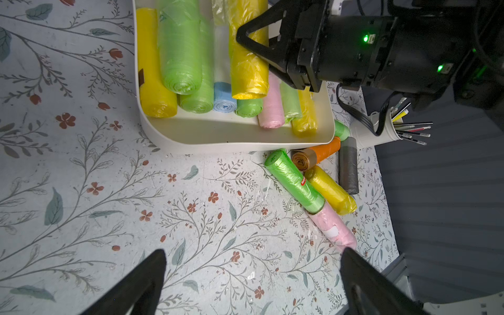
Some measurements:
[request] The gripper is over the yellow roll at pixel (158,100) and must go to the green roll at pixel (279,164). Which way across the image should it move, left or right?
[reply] Right.
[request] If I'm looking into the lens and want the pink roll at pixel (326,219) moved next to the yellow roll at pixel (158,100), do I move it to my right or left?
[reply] Right.
